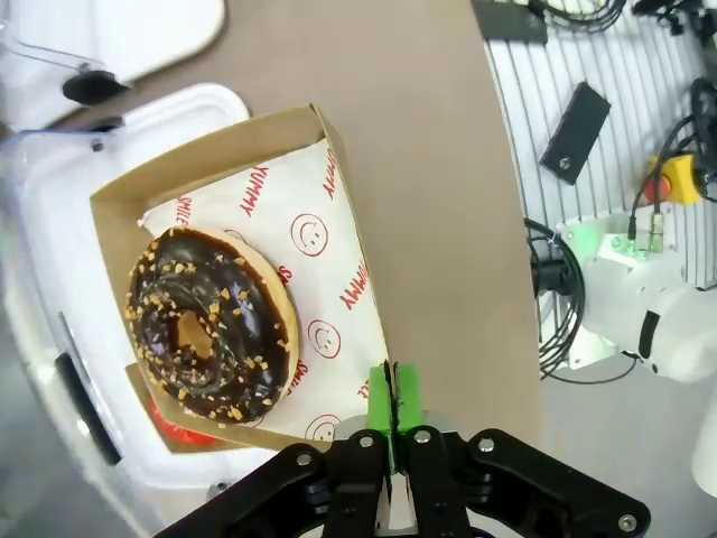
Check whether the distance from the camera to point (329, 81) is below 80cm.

Yes.

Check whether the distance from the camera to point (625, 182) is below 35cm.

No.

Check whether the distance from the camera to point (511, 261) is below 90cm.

Yes.

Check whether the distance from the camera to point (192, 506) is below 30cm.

No.

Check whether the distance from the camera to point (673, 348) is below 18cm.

No.

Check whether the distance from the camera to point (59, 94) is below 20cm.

No.

